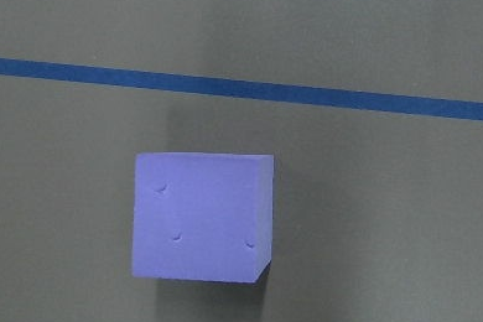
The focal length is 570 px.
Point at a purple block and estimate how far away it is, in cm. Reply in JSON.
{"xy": [202, 219], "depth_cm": 27.9}
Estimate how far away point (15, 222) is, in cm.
35.2
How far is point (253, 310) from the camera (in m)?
0.338
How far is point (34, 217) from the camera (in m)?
0.351
